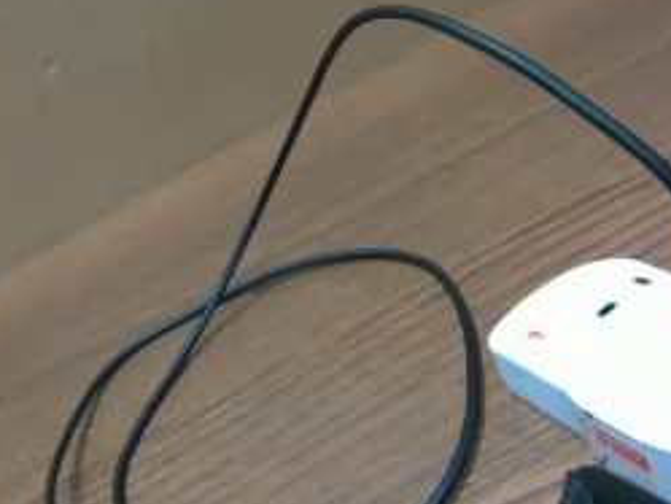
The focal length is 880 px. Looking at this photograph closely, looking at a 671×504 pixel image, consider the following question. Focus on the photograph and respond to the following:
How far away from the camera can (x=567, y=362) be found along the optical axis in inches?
12.47

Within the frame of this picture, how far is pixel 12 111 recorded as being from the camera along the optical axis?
571mm

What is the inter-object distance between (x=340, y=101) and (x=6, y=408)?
302 millimetres

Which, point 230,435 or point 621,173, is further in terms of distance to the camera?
point 621,173

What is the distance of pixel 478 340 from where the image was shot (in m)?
0.376

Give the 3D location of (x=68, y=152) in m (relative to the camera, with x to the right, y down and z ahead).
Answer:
(-0.188, -0.070, 0.595)

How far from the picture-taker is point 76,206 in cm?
61.3

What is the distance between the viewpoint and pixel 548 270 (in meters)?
0.397

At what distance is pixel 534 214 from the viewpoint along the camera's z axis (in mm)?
431

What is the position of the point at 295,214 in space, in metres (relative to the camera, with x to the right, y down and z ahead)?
(-0.025, -0.022, 0.514)

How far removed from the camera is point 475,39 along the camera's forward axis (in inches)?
10.65

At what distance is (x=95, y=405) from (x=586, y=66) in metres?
0.326

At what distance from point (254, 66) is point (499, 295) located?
0.293m

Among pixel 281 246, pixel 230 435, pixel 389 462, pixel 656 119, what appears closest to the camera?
pixel 389 462

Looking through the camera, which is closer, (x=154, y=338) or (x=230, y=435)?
(x=230, y=435)

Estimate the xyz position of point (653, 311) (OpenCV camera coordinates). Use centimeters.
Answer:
(8.9, 1.6, 28.3)

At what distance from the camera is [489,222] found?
0.438 m

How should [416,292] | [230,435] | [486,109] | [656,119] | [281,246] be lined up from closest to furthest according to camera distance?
[230,435]
[416,292]
[656,119]
[281,246]
[486,109]

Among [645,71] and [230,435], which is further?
[645,71]

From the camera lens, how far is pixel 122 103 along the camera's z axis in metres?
0.595

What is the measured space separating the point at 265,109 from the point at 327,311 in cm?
24.5

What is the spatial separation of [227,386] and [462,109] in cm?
22.7

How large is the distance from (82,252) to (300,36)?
0.215 meters
